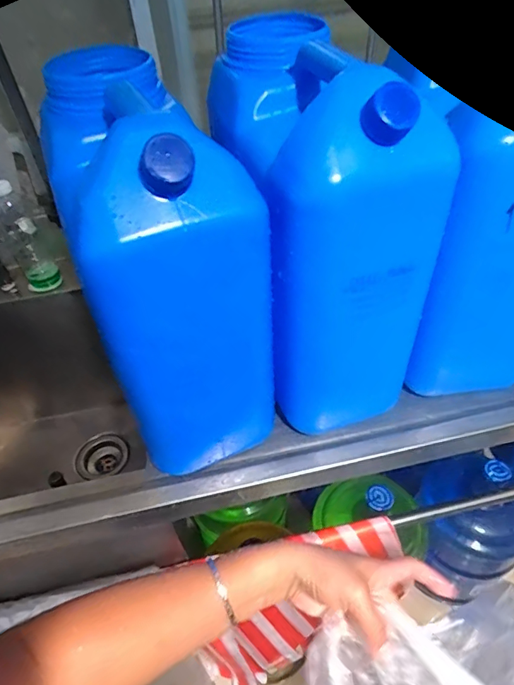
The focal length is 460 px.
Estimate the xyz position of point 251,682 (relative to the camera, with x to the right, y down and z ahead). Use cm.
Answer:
(-1.1, 72.3, 98.7)

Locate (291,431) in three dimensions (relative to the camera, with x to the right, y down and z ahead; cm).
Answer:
(4.6, 12.0, 62.4)

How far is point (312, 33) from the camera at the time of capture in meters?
0.492

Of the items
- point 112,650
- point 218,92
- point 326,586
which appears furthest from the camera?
point 218,92

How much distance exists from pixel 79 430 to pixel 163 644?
841 millimetres

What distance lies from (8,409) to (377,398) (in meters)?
0.966

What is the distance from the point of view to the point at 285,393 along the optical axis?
586 millimetres

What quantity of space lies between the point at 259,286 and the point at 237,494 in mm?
285

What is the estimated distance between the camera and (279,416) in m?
0.611

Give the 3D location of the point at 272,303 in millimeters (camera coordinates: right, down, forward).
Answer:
(16, -41, 480)

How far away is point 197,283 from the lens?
421mm

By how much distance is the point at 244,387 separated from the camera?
21.91 inches

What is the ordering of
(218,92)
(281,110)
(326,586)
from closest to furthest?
(326,586)
(281,110)
(218,92)

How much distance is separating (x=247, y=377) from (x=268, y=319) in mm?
88

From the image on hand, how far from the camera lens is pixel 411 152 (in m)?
0.379

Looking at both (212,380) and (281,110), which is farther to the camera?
(212,380)

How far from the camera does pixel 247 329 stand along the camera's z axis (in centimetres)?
49.5

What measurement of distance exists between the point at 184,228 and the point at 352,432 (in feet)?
1.266

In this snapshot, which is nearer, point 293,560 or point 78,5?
point 293,560

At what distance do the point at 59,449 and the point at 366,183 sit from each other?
3.253 ft

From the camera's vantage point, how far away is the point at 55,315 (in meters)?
1.034

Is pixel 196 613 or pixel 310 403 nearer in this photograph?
pixel 196 613

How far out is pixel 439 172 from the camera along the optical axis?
15.64 inches
